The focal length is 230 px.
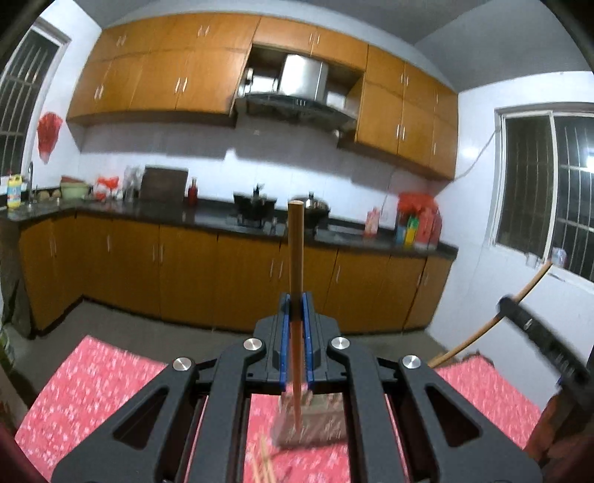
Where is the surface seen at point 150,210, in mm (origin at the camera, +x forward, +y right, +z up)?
(1322, -994, 210)

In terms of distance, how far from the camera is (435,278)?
1.70m

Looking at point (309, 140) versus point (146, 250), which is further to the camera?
point (309, 140)

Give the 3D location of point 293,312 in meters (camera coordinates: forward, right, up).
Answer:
(0.108, -0.002, -0.034)

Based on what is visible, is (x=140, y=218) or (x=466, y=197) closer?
(x=140, y=218)

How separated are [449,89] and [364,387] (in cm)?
264.7

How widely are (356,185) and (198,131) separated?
1457 millimetres

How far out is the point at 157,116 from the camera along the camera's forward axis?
1355 mm

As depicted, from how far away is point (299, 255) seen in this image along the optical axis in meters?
0.10

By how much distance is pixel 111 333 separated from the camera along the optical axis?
1.04m

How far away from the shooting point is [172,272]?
1278 millimetres

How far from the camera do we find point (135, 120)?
1.38 m

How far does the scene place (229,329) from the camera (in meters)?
1.45

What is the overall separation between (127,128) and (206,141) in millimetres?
837

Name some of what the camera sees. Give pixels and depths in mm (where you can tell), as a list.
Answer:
- square utensil holder [316, 420]: 249 mm
- range hood [297, 104]: 1319 mm
- brown wooden chopstick [296, 253]: 98 mm
- red flowered cloth [97, 386]

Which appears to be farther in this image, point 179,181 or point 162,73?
point 179,181

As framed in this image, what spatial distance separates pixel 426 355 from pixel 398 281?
707 mm

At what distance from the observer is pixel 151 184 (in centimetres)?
157.1
